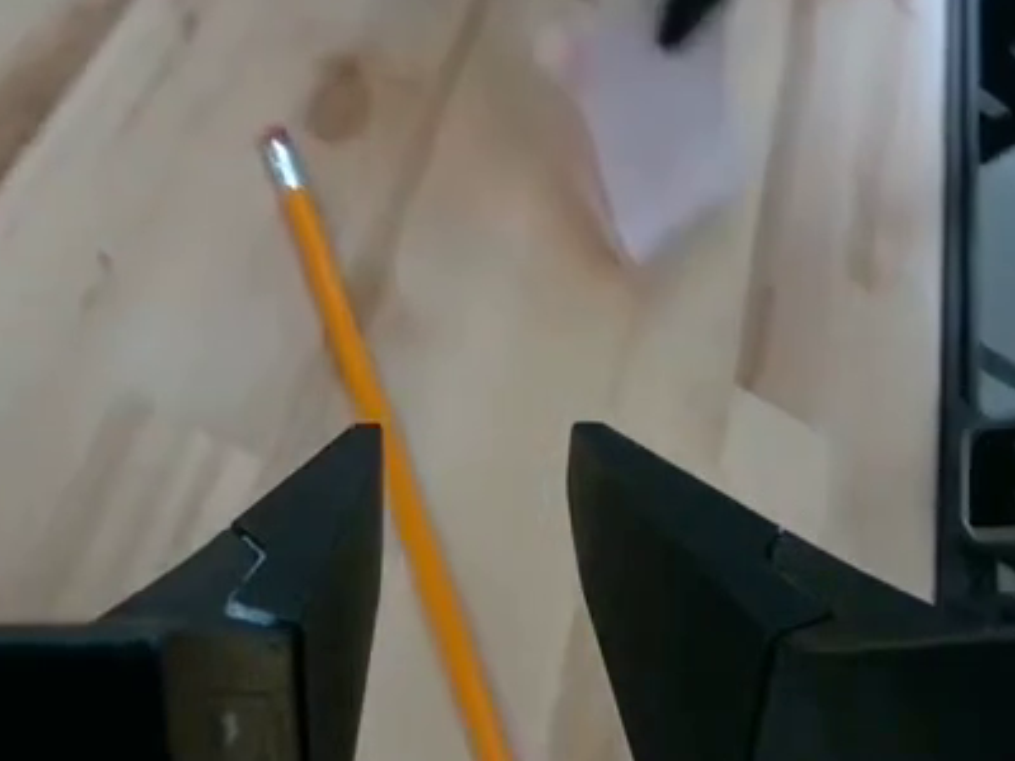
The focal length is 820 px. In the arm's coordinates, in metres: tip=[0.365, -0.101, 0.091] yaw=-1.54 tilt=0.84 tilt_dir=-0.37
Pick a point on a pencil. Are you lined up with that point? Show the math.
Pencil: at (419, 541)
Spot straight below the gripper: (287, 564)
Offset right in the image ~ 0.034 m
Offset up in the image ~ 0.007 m
Image right, in the arm's axes = (cos(yaw), sin(yaw)) = (cos(-1.54), sin(-1.54)) = (0.031, -1.000)
Image up, in the arm's axes = (-sin(yaw), cos(yaw)) = (1.000, 0.031)
Move = offset right * image right + offset up * image up = 0.034 * (0.031, -1.000) + 0.007 * (1.000, 0.031) = (0.008, -0.034) m
New position = tip + move = (0.365, -0.101) + (0.008, -0.034) = (0.373, -0.135) m
Length of the move = sqrt(0.008**2 + (-0.034)**2) = 0.035 m
Lined up (within 0.02 m)? 0.035 >= 0.02, so no
